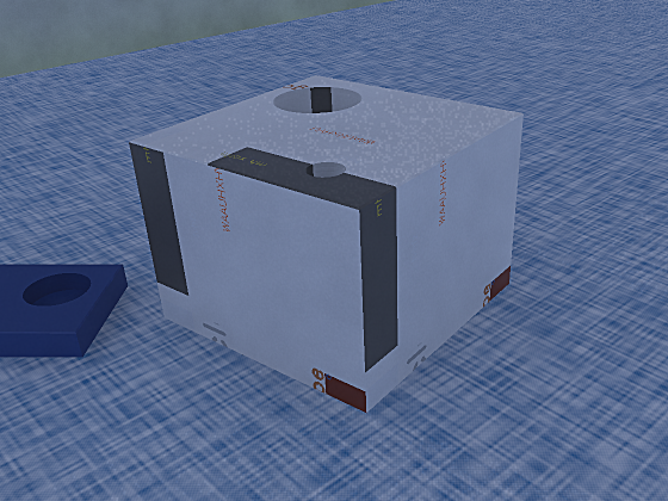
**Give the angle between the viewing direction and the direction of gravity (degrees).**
62

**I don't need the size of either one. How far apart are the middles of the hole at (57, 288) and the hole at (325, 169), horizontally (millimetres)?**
107

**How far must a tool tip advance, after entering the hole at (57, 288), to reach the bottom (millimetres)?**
7

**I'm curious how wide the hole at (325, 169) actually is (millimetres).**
11

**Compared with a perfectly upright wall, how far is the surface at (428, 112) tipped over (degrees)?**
90

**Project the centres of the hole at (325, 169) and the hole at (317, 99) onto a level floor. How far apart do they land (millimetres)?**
68

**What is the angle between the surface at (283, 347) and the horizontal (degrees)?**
90

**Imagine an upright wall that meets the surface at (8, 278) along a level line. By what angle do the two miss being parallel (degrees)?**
90

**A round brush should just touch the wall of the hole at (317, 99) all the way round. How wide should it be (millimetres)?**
32

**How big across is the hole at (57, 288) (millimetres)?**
23

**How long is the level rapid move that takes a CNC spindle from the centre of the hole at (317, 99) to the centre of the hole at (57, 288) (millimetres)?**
101

